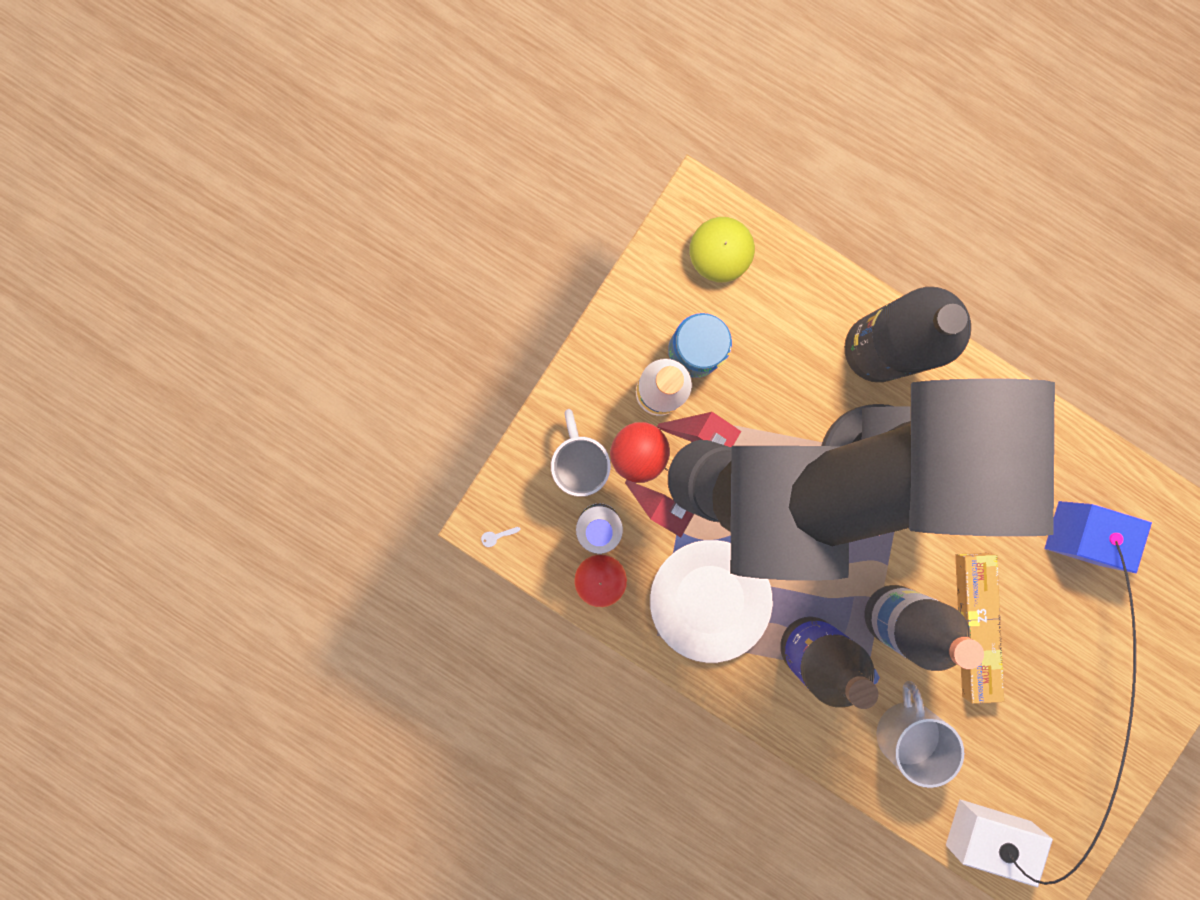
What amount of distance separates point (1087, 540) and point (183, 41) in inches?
68.65

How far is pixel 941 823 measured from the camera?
1482 millimetres

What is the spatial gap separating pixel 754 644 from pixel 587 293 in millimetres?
868

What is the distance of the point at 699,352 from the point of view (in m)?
1.363

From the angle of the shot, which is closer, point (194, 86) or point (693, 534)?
point (693, 534)

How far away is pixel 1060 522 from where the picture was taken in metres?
1.457

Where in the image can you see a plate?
[708,604]

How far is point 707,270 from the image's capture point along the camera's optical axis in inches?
56.36

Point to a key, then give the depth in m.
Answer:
(494, 537), 1.482 m

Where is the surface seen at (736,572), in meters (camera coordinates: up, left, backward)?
(-0.106, -0.118, -1.013)

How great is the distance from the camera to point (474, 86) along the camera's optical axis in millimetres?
2123

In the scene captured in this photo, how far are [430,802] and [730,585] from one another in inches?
36.04

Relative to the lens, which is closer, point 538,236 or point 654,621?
point 654,621

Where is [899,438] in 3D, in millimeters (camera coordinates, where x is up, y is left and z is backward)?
(9, -232, -907)

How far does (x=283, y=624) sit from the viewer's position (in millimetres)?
2116

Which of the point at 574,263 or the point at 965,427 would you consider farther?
the point at 574,263

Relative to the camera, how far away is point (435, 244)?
212.1 centimetres

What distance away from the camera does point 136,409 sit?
2.119 metres

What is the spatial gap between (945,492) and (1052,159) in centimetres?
150.1
